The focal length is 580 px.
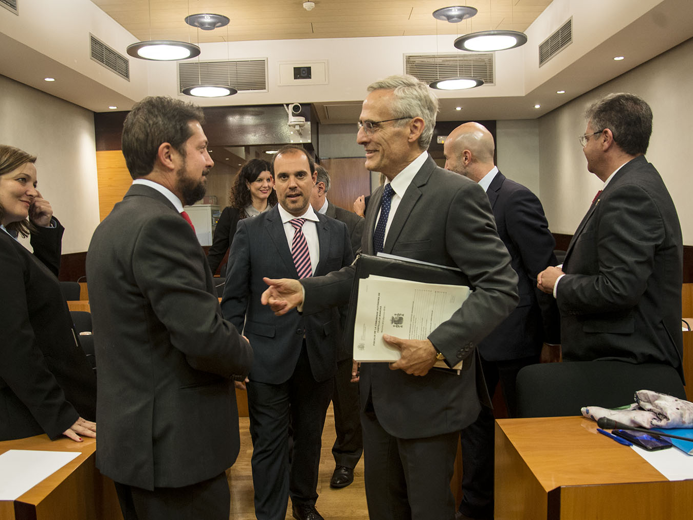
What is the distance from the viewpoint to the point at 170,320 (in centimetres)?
140

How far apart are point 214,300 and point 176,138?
458 millimetres

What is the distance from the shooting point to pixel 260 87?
26.6 ft

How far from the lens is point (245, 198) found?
14.0ft

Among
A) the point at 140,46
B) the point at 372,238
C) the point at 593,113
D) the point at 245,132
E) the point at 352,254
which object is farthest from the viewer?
the point at 245,132

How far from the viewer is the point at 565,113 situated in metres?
9.24

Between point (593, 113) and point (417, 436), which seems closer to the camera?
point (417, 436)

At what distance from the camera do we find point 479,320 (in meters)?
1.61

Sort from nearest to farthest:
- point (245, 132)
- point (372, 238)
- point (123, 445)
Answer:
point (123, 445) < point (372, 238) < point (245, 132)

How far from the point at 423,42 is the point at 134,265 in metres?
7.55

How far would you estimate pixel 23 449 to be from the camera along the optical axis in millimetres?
1653

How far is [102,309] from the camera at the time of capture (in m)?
1.48

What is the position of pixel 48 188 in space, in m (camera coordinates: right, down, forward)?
(-3.70, -0.88, 7.00)

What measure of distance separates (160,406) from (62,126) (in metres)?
7.26

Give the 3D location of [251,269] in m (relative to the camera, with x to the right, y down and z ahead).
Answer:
(-0.43, 0.04, 2.61)

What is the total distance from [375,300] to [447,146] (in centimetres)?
165

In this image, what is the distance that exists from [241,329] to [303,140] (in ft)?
19.0

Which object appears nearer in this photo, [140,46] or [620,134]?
[620,134]

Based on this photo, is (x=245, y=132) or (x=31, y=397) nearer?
(x=31, y=397)

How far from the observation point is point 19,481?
1.45 m

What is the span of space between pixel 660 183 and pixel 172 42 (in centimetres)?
495

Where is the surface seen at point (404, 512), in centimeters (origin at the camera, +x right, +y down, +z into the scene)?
(19, 82, 189)

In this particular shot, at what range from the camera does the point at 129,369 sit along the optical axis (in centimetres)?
147
